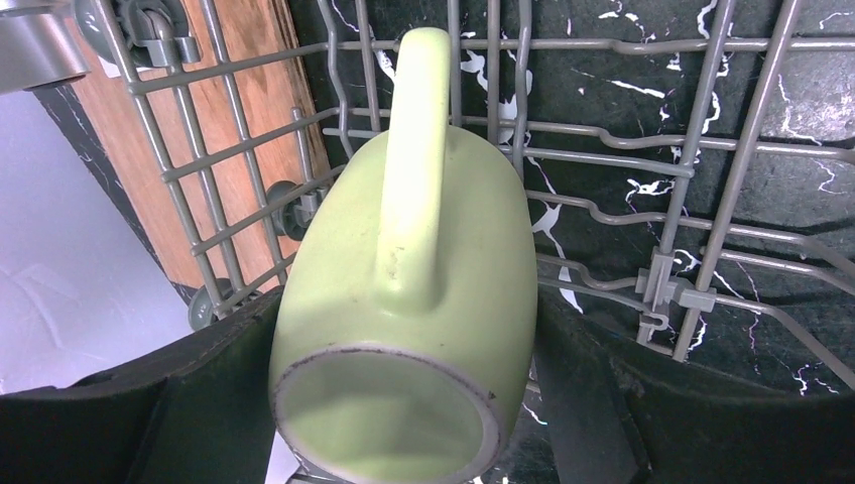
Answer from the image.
Looking at this shot, are the fingertips on the right side of the wooden board at (256, 22)? Answer yes or no.
yes
Consider the wooden board at (256, 22). Is the pale yellow-green mug to its right or its left in the image?
right
Against the wooden board at (256, 22), is the pale yellow-green mug farther from or nearer to the camera? Reply farther or closer.
closer
The dish rack at (289, 202) doesn't move. Which direction in the frame, up or down, does the wooden board at (256, 22) have to travel to reach it?
down
Left or right: which lateral move takes the gripper away from the dish rack at (289, 202)?
right
which direction in depth does the pale yellow-green mug travel to get to the dish rack at (289, 202): farther from the camera or closer to it?
farther
